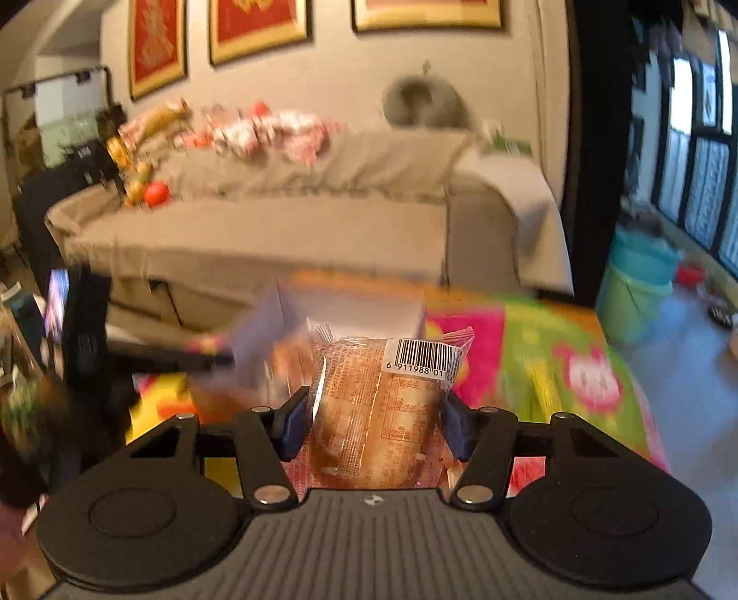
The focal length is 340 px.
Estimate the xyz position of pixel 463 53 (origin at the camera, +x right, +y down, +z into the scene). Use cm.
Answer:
(38.6, -112.6, 114.8)

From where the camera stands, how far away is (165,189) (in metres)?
1.533

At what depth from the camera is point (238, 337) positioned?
363mm

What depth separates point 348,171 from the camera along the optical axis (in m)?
1.372

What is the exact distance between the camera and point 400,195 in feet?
4.356

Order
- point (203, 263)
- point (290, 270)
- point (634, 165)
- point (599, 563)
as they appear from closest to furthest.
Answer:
point (599, 563), point (290, 270), point (203, 263), point (634, 165)

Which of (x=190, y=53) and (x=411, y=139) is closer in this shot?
(x=411, y=139)

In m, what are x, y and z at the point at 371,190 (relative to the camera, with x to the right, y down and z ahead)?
(-0.014, -0.509, 1.370)

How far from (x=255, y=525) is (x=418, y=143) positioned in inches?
55.52

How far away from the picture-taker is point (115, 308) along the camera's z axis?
4.923 feet

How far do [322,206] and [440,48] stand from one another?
0.905 m

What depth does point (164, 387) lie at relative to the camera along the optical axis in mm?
365

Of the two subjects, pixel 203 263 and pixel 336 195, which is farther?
pixel 336 195

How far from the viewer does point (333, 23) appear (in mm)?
1213

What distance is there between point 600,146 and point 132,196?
2328 mm

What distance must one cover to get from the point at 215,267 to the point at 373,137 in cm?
81.2

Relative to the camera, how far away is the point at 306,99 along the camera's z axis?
1459mm

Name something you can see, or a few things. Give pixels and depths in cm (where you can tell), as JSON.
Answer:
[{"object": "wrapped bread", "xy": [373, 405]}, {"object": "sofa", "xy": [287, 222], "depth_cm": 110.9}]
